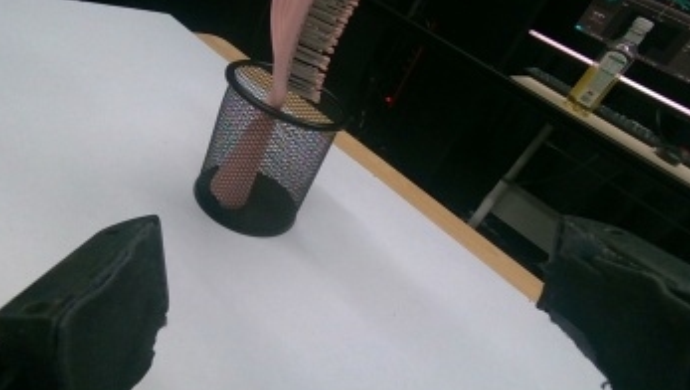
(1) 2000 mm — is the spot at pixel [251, 24] closer than that to the camera? True or false?
Solution: True.
(2) For the log: distance between the lit monitor at [671, 12] and the spot at pixel [512, 231]? Roughly is fine.
Solution: Measured point to point, the lit monitor at [671, 12] and the spot at pixel [512, 231] are 921 mm apart.
(3) From the camera's point of view, which is nearer: the spot at pixel [18, 74] or the lit monitor at [671, 12]?
Solution: Looking at the spot at pixel [18, 74] and the lit monitor at [671, 12], what sits nearer the lens is the spot at pixel [18, 74].
(4) Can you tell how far the spot at pixel [394, 251] is from the camera? Roughly is fine.
Solution: The camera depth at the spot at pixel [394, 251] is 380 mm.
